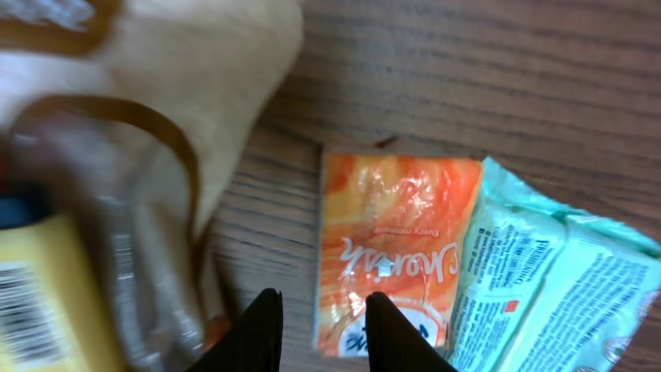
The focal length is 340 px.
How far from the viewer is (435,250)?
0.118 metres

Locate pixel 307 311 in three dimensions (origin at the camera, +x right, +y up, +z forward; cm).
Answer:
(-0.9, -5.5, 14.6)

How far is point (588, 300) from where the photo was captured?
0.120m

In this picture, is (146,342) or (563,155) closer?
(146,342)

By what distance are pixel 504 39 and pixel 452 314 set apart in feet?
0.339

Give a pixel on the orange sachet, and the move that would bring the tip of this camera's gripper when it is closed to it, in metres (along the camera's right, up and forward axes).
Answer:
(398, 248), offset (0.025, 0.013, 0.022)

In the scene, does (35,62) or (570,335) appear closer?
(35,62)

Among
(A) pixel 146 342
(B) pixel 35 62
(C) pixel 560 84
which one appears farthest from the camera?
(C) pixel 560 84

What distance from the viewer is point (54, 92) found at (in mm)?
76

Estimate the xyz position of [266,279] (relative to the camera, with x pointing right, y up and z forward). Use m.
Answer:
(-0.026, -0.040, 0.141)

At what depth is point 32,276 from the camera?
0.078 metres

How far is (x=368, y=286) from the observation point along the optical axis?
119 mm

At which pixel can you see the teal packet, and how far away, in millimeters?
(559, 279), 117 millimeters

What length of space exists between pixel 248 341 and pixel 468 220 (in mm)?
87

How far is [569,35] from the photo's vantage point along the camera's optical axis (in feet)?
0.397

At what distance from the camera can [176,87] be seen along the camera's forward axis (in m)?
0.089

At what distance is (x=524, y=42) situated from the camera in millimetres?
121

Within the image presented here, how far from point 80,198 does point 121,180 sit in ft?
0.035

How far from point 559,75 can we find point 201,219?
0.145 metres
